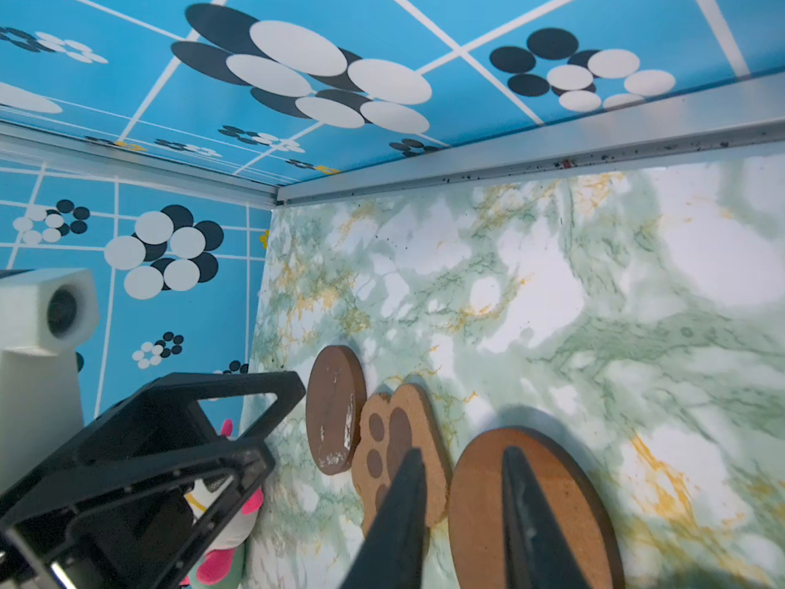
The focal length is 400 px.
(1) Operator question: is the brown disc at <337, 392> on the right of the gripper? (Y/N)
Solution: N.
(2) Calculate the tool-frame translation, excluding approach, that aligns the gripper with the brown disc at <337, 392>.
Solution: To line the gripper up with the brown disc at <337, 392> in its own frame, it should move 11 centimeters to the left and 20 centimeters down.
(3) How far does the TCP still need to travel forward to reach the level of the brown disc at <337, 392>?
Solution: The brown disc at <337, 392> lies ahead of the gripper tips, along the gripper axis, by 21 centimeters.
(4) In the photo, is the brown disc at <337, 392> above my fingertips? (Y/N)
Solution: Y.
